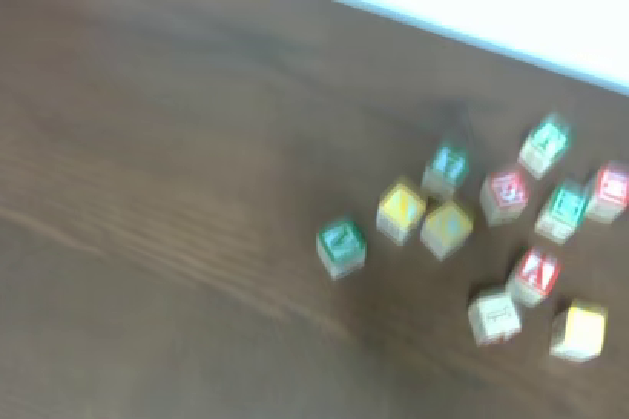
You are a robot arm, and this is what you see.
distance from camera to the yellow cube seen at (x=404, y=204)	41.4 centimetres.
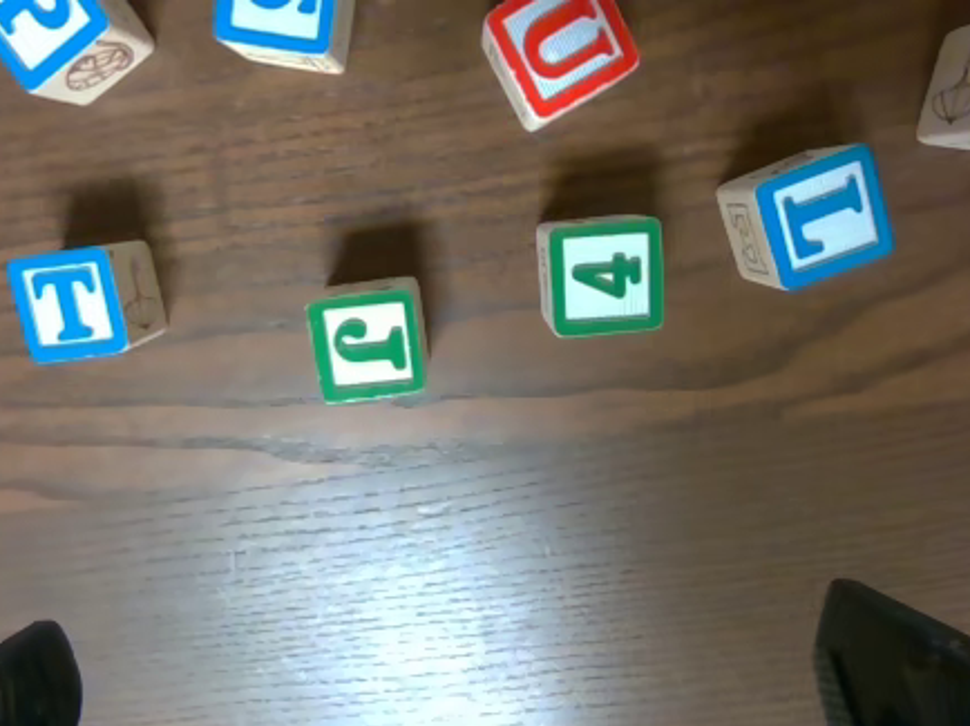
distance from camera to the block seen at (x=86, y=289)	20.2 centimetres.
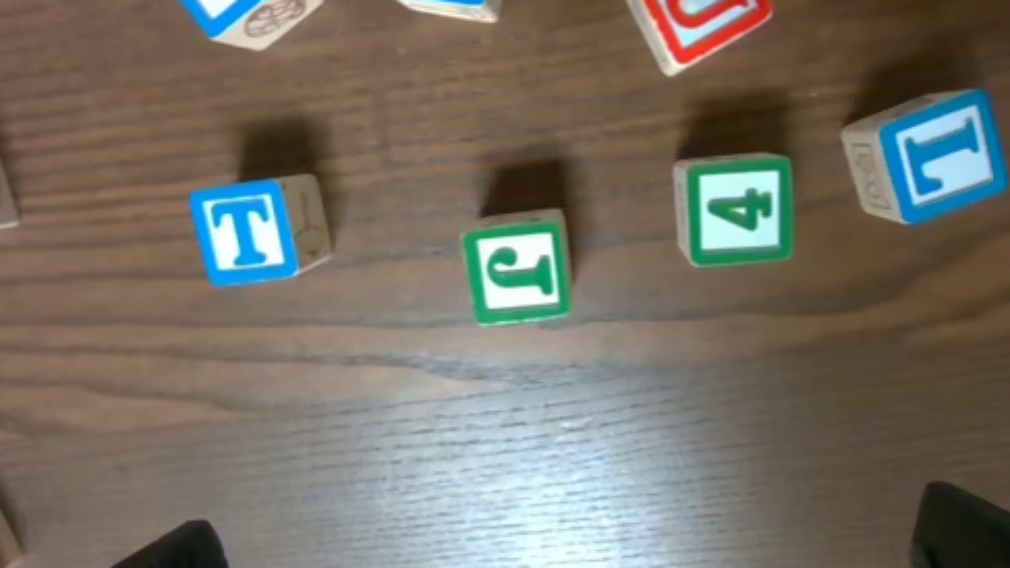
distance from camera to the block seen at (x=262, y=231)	20.7 centimetres.
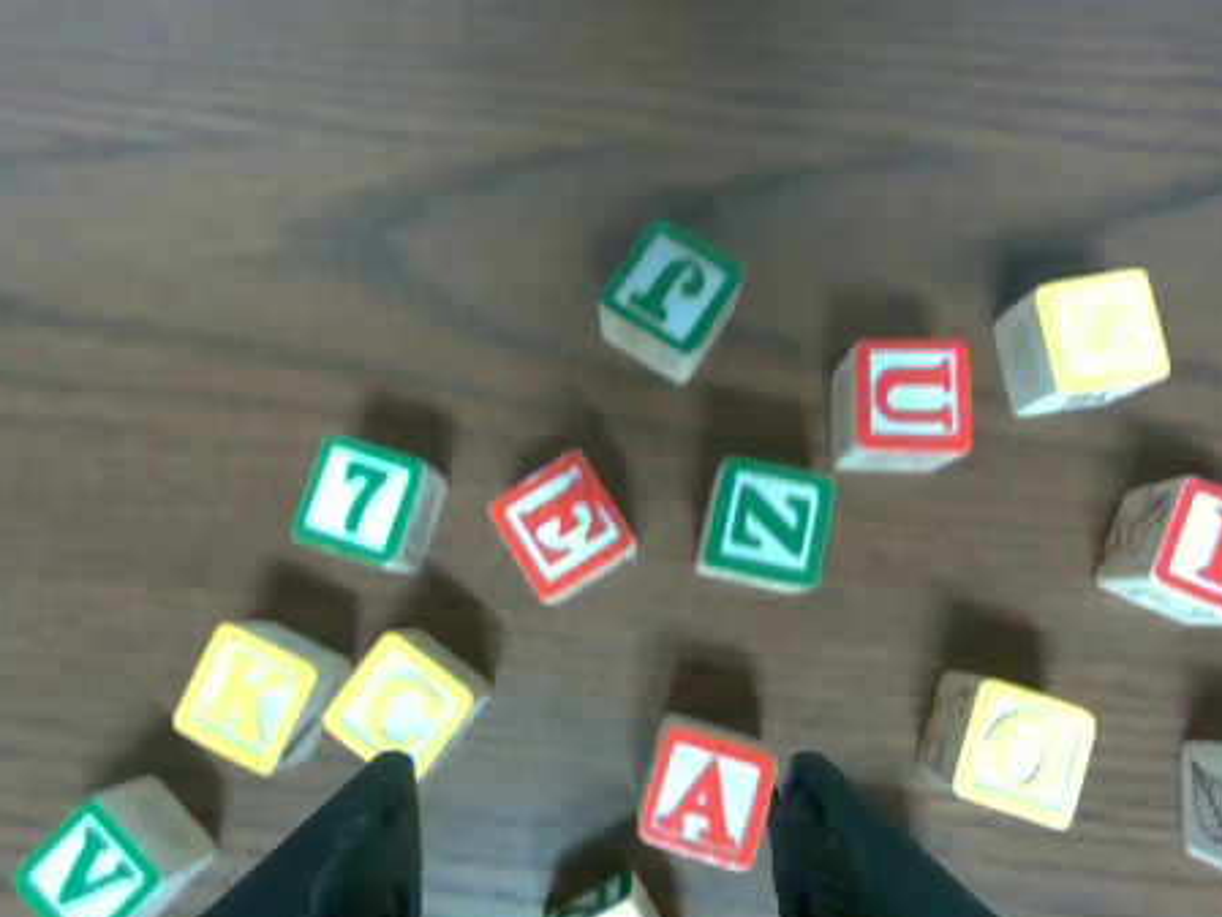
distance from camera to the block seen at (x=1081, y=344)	23.1 centimetres.
